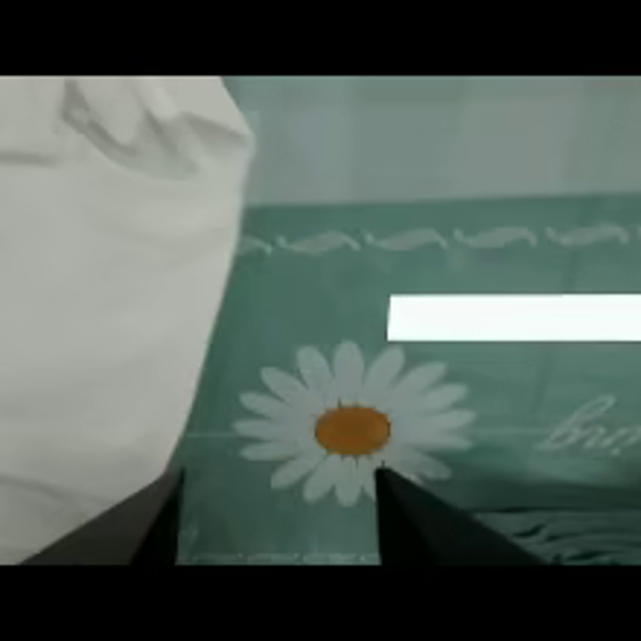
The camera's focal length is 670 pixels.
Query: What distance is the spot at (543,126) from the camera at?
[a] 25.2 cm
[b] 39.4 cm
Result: a
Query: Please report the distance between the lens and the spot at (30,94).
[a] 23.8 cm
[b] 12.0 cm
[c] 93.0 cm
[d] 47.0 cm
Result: a
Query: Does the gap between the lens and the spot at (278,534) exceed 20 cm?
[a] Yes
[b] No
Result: a
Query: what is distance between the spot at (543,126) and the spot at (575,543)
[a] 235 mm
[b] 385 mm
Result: a
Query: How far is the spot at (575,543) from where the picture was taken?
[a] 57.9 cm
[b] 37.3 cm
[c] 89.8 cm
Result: b
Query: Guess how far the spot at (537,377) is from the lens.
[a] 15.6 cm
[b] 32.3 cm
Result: b
